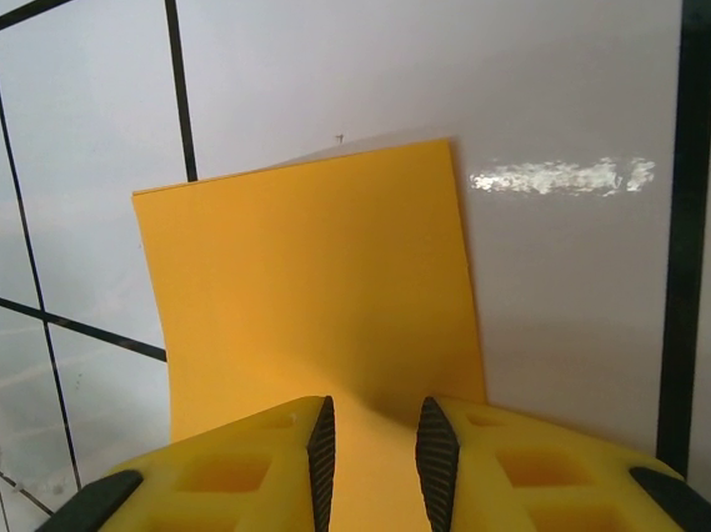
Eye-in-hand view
I need the approach-axis distance from the fingertips to the sheet seen at (311, 282). Answer: Estimated 0.7 in.
How far across, left or right, is the sheet seen at (311, 282) from the jaws? Answer: For the sheet seen at (311, 282): 0.6 in left.
